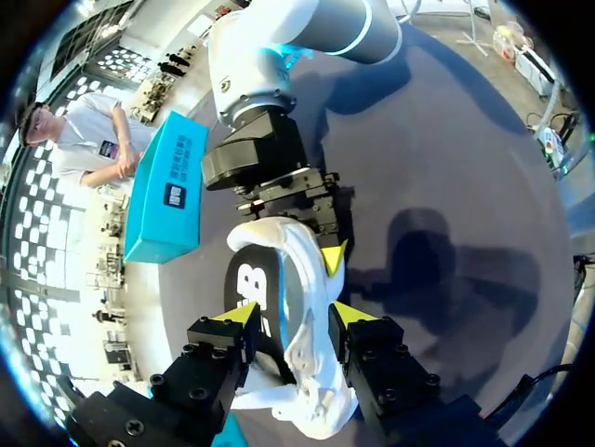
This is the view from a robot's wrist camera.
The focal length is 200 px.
So how far away from us is the white shoe located at [311, 290] in this picture (metres)?
0.155 m

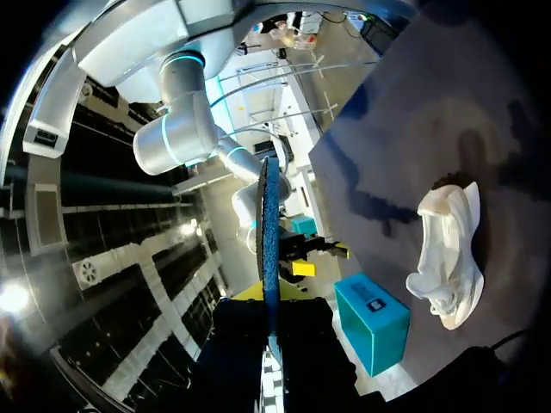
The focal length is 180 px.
So how far away from us is the surface at [221, 122] in this picture (metres)?
1.742 m

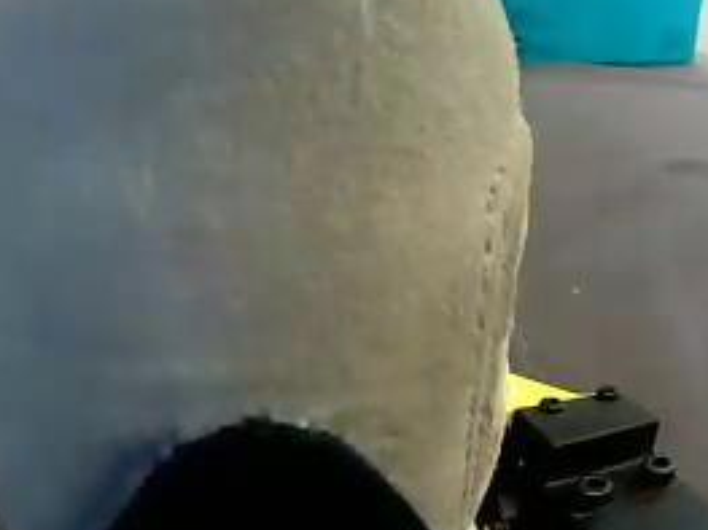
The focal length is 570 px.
So how far away from us is the surface at [254, 326] in this picture (metres)?
0.055 m

